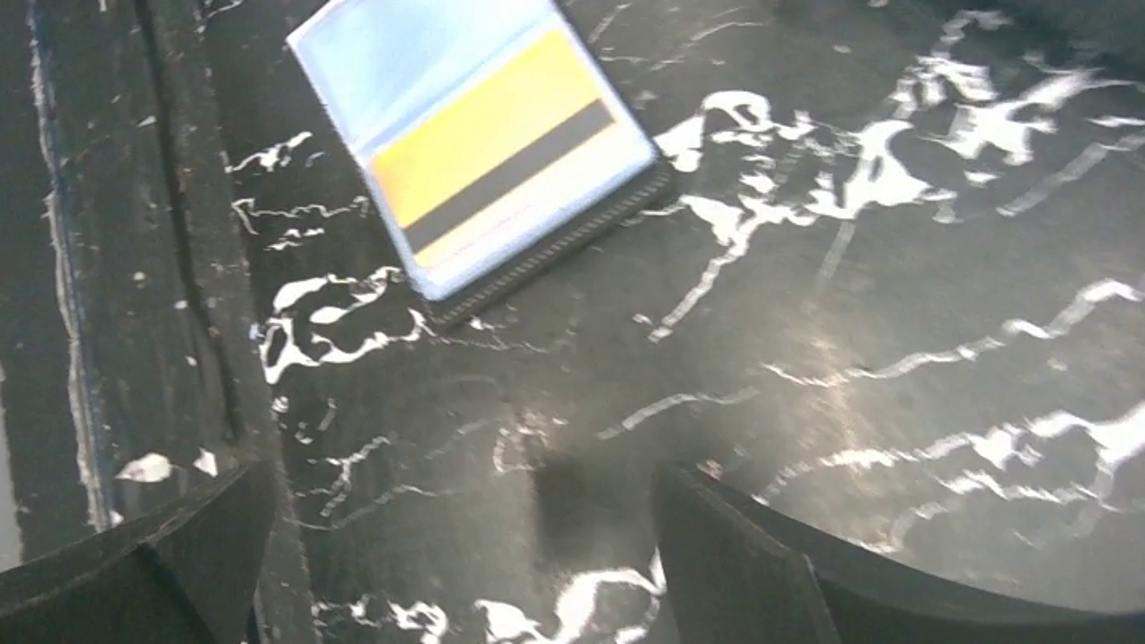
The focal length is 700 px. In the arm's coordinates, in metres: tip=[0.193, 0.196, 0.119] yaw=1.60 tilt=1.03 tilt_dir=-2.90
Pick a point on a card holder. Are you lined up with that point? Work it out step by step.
Card holder: pixel (505, 153)
Spot straight below the gripper: (561, 473)
Gap right in the picture ≈ -0.015 m
Gap up in the picture ≈ 0.114 m
Picture right, in the arm's axes = (cos(yaw), sin(yaw)) = (cos(1.60), sin(1.60)) = (-0.029, 1.000)
Picture up, in the arm's axes = (-sin(yaw), cos(yaw)) = (-1.000, -0.029)
Move = gap right · picture right + gap up · picture up = -0.015 · (-0.029, 1.000) + 0.114 · (-1.000, -0.029) = (-0.114, -0.018) m
Target = tip + move = (0.193, 0.196) + (-0.114, -0.018) = (0.079, 0.178) m
Length of the move = √((-0.114)² + (-0.018)²) = 0.115 m
Lined up (within 0.02 m)? 0.115 ≥ 0.02, so no
